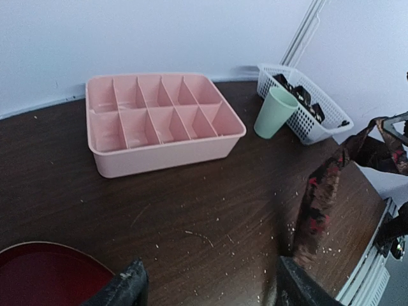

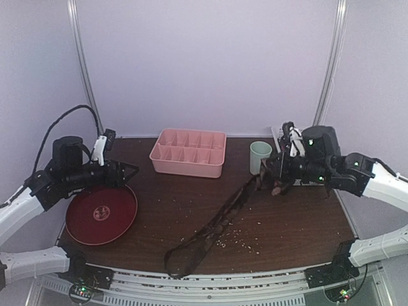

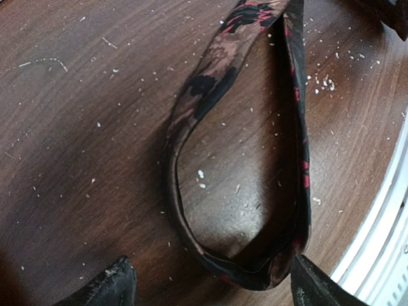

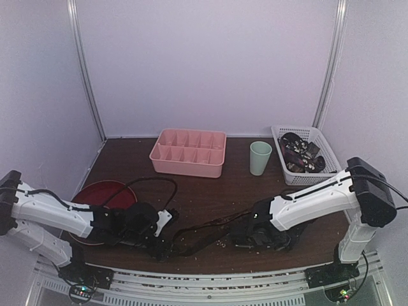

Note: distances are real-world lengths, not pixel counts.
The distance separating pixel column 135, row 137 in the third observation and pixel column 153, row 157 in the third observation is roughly 0.017 m.
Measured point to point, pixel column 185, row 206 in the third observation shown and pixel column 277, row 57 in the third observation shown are 0.131 m apart.
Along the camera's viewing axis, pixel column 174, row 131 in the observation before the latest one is 0.114 m out.
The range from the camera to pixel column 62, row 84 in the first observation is 0.440 m.
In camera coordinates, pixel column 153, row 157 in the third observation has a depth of 0.124 m.
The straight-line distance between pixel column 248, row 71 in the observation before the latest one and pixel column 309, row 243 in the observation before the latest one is 0.130 m.
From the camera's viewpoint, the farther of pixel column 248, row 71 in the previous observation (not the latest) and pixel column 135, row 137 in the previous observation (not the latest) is pixel column 248, row 71 in the previous observation (not the latest).
